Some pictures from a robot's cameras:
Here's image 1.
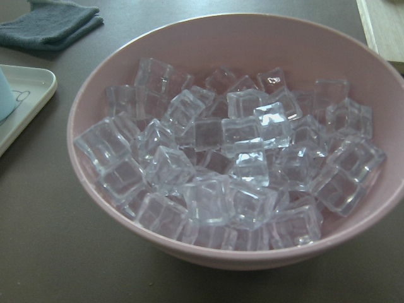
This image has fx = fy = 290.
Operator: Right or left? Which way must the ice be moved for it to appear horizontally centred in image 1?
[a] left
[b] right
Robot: [a]
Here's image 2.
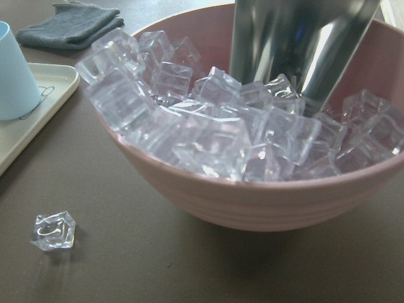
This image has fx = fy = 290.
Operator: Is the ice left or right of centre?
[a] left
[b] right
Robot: [a]
